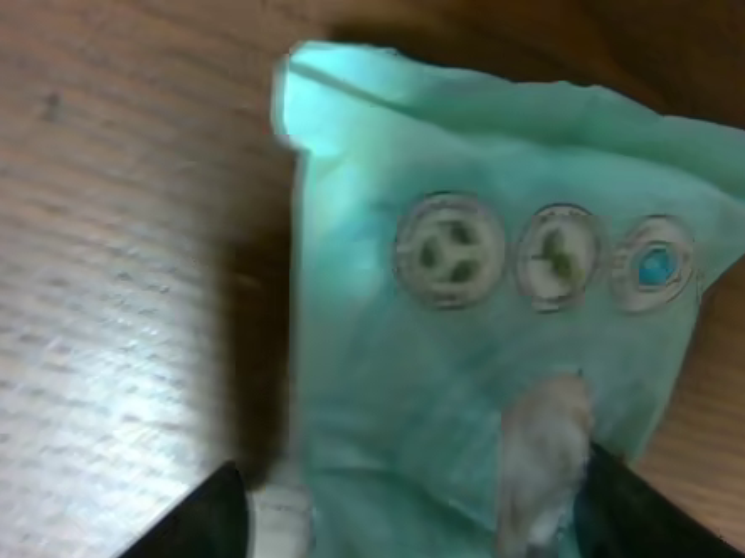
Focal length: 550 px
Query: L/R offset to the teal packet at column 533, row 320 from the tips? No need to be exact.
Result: right: 2 centimetres
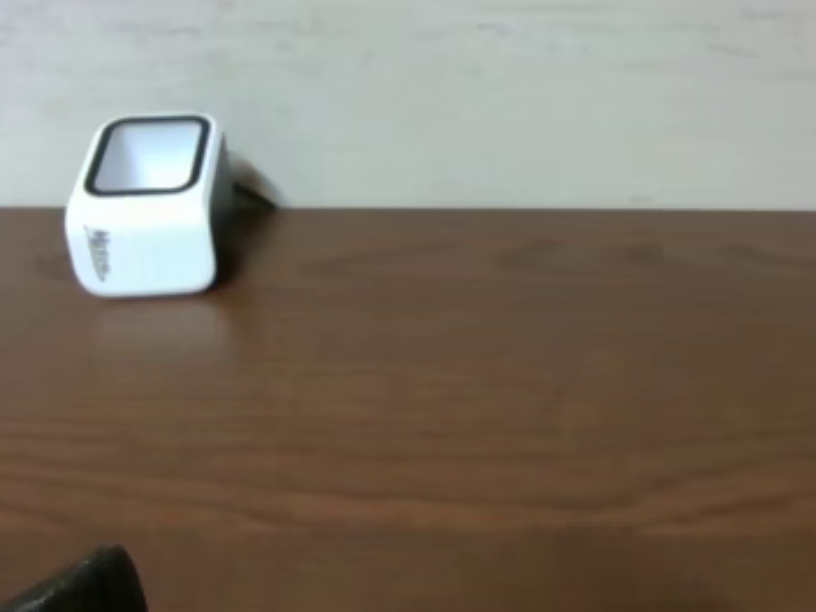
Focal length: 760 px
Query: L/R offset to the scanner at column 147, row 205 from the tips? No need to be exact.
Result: left: 22 centimetres
